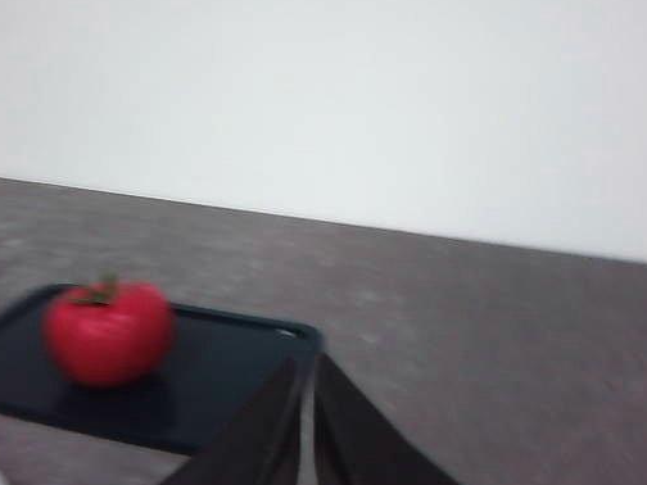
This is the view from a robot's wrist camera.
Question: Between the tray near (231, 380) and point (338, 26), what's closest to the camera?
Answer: That would be the tray near (231, 380).

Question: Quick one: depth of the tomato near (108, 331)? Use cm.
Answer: 37.8 cm or so.

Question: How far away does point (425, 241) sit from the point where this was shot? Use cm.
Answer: About 72.2 cm from the camera.

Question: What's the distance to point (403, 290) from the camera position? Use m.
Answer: That's 0.594 m.

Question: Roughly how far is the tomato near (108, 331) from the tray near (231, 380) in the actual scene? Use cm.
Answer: Roughly 9.9 cm.

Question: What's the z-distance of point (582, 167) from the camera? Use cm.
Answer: Estimated at 68.3 cm.

